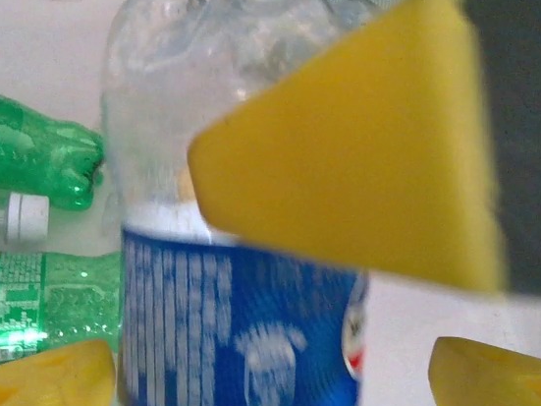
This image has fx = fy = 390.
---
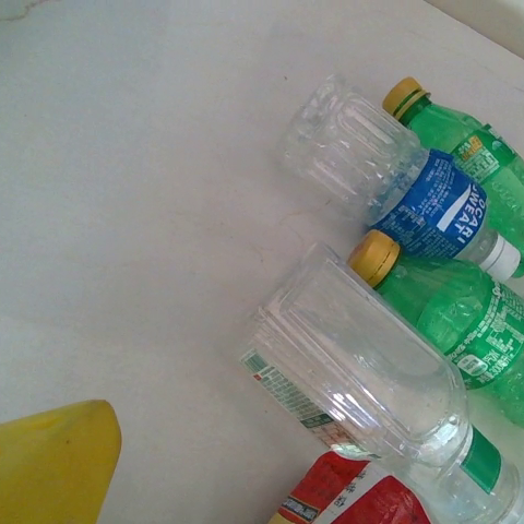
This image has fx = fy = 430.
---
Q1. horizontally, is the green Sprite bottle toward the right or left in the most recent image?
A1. Right.

